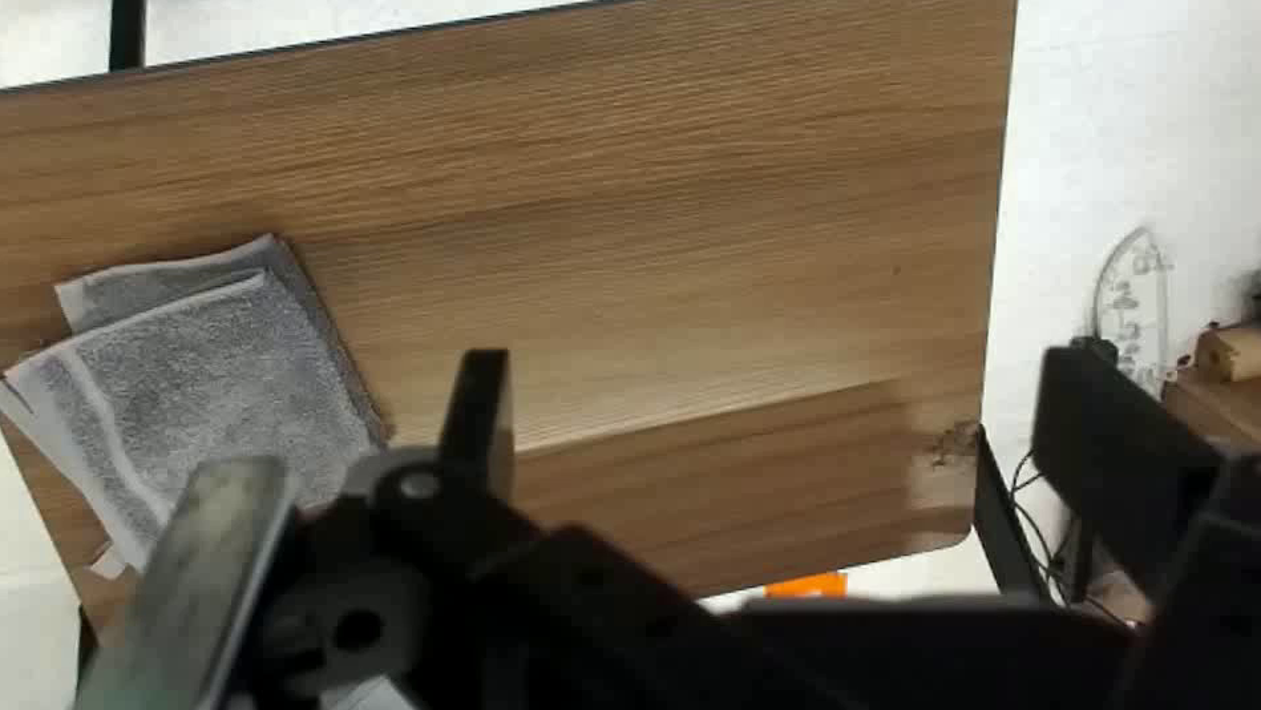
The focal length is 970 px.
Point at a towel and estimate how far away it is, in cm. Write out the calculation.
Location: (202, 382)
Endpoints: (37, 448), (339, 341)
Size in pixels = √((339 - 37)² + (448 - 341)²) = 320 px
Physical size ≈ 17.4 cm
Depth = focal length · physical size / size in pixels = 970 · 17.4 / 320 = 52.7 cm
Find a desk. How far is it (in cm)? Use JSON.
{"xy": [627, 169], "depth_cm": 55.5}
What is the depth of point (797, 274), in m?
0.603
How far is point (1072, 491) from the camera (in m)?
0.150
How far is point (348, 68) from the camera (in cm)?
50.8
